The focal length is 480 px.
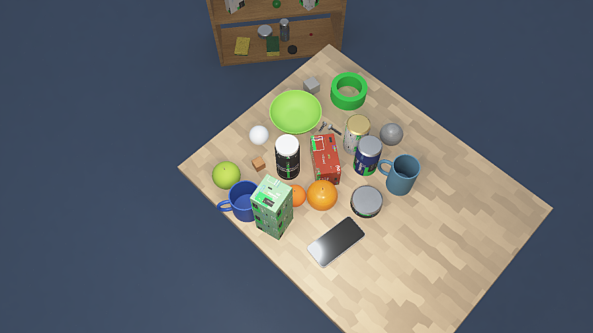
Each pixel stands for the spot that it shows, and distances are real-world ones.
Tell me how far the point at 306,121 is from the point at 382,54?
55.07 inches

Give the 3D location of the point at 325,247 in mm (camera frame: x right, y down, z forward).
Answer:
(76, 210, 1233)

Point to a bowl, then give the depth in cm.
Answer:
(295,111), 143.0 cm

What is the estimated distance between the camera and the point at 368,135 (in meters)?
1.254

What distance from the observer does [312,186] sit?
1.248 meters

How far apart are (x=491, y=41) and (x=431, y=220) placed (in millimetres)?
1806

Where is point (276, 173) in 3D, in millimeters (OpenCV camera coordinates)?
(-57, 20, 1341)

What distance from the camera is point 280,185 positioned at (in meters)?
1.104

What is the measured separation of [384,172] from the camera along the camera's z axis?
1.306 meters

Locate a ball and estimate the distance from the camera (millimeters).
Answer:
[259, 135], 1337 millimeters

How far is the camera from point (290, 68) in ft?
8.548

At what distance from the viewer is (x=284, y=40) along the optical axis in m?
2.655

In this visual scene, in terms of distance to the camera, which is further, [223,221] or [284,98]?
[223,221]

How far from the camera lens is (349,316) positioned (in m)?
1.161

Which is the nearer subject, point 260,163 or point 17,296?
point 260,163

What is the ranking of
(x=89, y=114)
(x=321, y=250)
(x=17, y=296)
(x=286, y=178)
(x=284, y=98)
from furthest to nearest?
(x=89, y=114)
(x=17, y=296)
(x=284, y=98)
(x=286, y=178)
(x=321, y=250)

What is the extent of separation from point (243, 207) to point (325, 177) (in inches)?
9.33

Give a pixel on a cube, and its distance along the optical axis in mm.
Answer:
(258, 164), 1323 mm

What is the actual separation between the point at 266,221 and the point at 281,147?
19.1 cm

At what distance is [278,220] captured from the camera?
1134mm
